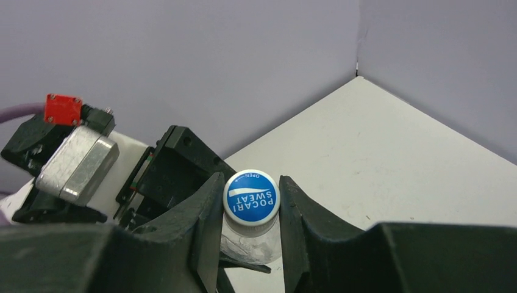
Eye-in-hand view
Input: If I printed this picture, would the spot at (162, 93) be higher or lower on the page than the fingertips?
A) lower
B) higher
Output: B
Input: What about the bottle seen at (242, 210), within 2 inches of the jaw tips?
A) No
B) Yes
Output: B
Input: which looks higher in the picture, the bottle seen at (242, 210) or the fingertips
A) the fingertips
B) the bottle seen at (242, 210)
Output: A
